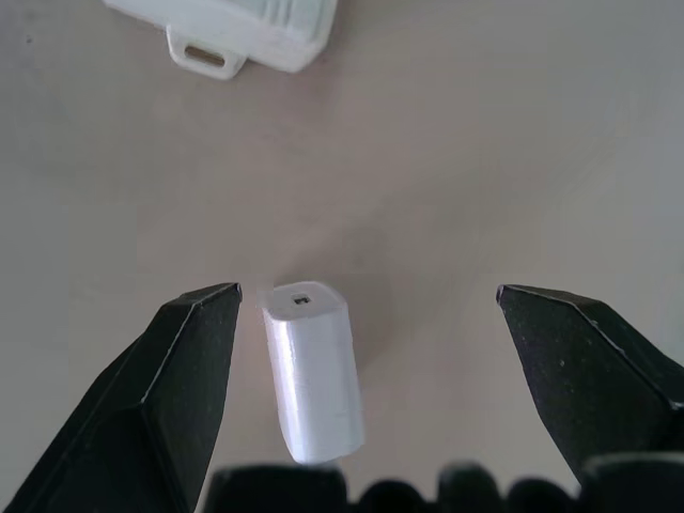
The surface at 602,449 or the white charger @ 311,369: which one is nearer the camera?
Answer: The surface at 602,449 is closer.
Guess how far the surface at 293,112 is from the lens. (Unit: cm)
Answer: It's 13.6 cm away.
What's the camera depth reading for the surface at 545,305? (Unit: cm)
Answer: Maybe 8.4 cm.
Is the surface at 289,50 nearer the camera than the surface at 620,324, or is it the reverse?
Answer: Should be the surface at 620,324.
